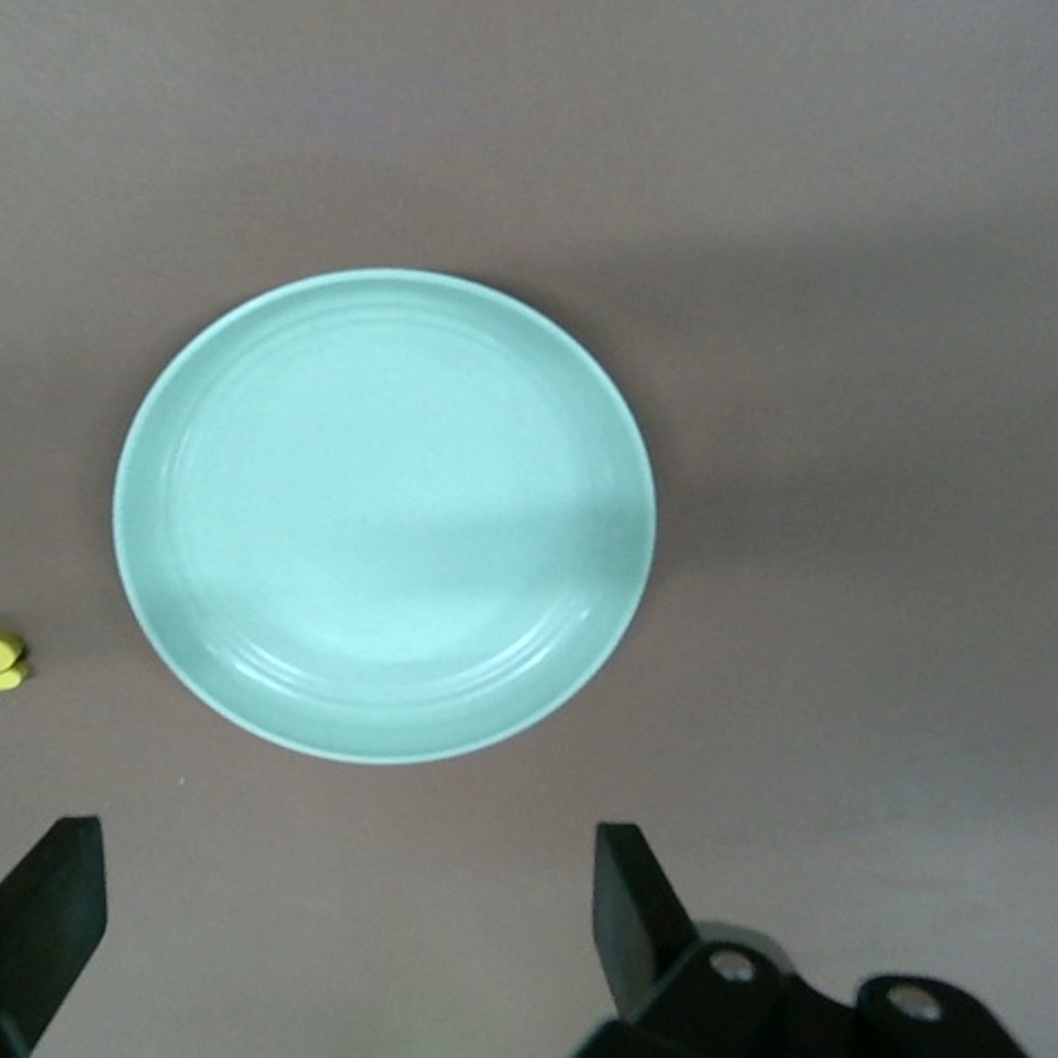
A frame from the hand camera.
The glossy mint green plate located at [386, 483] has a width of 195 mm.
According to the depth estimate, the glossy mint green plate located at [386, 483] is 327 mm from the camera.
